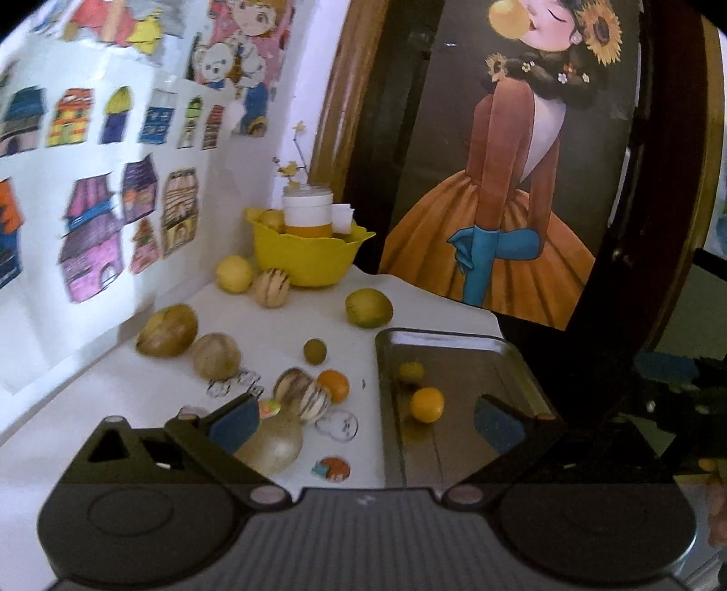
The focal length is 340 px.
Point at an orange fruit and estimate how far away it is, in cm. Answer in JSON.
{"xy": [427, 401], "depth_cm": 31.7}
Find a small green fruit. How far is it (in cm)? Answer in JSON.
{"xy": [369, 308], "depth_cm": 46.1}
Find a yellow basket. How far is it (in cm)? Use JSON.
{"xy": [311, 261], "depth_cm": 50.1}
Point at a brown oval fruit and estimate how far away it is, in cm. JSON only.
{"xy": [170, 331], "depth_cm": 30.1}
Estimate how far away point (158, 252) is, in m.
0.328
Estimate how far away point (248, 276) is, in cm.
47.3
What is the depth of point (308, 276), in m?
0.522
